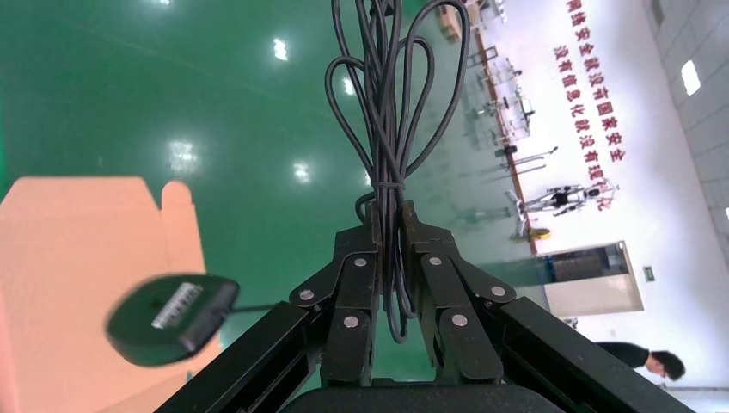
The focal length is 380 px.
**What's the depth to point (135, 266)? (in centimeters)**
46.5

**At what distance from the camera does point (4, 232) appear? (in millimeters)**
371

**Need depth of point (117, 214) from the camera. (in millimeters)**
462

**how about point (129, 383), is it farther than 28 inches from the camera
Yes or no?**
No

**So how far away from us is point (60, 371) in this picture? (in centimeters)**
38.3

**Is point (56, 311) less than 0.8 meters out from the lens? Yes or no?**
Yes

